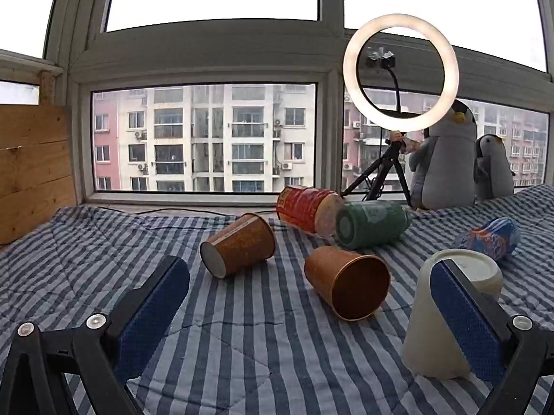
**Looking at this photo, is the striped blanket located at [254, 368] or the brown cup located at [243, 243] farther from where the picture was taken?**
brown cup

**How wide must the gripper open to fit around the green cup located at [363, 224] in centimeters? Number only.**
7.4

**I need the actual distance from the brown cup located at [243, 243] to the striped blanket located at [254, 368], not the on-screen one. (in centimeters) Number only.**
17.9

